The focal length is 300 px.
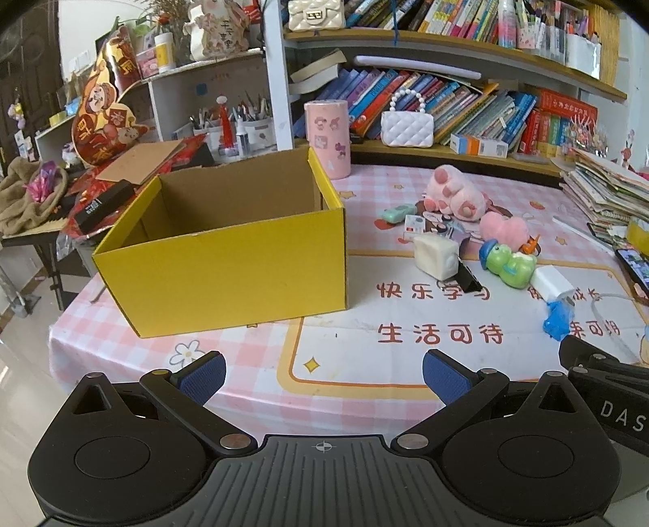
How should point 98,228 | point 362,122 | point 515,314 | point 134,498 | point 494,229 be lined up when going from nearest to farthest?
1. point 134,498
2. point 515,314
3. point 494,229
4. point 98,228
5. point 362,122

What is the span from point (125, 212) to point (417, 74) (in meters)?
0.70

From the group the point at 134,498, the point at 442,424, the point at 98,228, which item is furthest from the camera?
the point at 98,228

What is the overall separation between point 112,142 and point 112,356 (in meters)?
0.79

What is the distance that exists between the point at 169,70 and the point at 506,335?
3.249ft

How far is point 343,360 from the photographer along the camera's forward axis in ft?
0.91

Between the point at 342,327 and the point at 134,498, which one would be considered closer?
the point at 134,498

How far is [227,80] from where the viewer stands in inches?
33.32

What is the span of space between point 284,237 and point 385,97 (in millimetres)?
596

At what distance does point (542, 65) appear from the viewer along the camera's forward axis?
0.45m

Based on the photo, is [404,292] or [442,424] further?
[404,292]

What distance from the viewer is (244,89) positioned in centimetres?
86.0

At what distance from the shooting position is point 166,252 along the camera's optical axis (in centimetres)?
24.2

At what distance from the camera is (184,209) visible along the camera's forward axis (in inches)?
17.04

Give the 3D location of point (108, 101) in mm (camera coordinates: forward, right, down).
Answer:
(603, -644, -530)

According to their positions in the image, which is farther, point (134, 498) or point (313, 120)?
point (313, 120)

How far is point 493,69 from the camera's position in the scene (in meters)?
0.59

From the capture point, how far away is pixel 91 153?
0.69m

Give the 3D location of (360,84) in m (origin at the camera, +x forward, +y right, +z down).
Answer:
(0.642, 0.087, -0.492)

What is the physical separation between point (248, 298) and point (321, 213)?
11.3 centimetres

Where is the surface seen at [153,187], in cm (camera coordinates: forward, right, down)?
(37.5, -25.0, -13.5)

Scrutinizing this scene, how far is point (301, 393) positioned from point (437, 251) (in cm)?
21.2

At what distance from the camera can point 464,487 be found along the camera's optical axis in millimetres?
43
